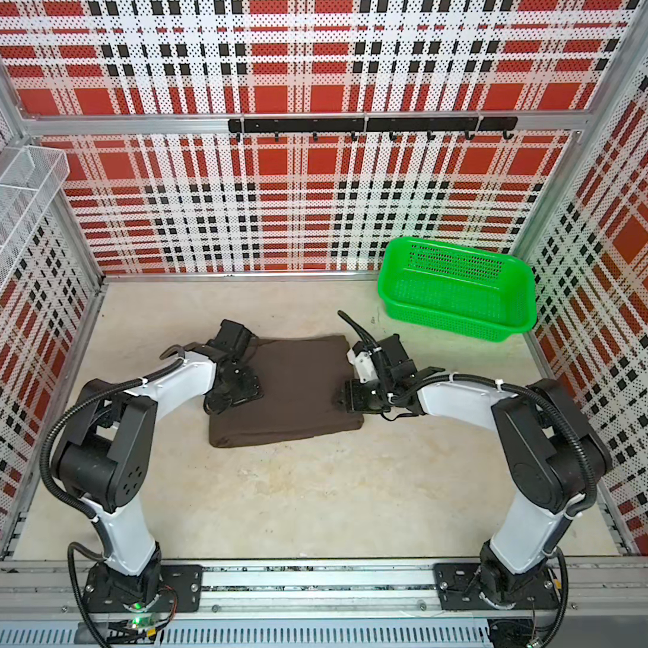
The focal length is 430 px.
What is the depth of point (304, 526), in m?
0.822
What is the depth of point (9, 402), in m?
0.898
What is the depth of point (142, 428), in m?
0.495
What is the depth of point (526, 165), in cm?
102.2
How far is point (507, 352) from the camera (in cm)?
107.2
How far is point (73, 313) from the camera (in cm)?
118.3
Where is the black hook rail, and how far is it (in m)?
(315, 126), 0.907 m
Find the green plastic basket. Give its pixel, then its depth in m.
(477, 292), 1.195 m
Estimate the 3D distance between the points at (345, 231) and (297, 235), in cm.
13.3
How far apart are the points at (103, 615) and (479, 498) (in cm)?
71.5
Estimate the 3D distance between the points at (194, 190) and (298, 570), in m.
0.866
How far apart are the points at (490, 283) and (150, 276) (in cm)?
98.2
